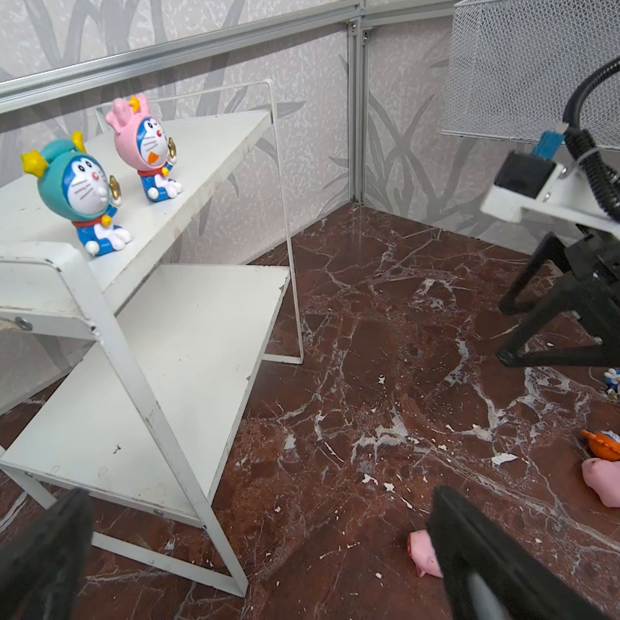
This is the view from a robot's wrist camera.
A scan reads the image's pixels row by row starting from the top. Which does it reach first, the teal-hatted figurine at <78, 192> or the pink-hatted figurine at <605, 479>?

The teal-hatted figurine.

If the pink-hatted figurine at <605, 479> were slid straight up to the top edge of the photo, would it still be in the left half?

No.

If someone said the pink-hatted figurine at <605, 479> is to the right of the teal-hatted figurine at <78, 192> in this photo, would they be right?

Yes.

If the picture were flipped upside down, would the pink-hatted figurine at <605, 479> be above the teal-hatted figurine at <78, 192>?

Yes.

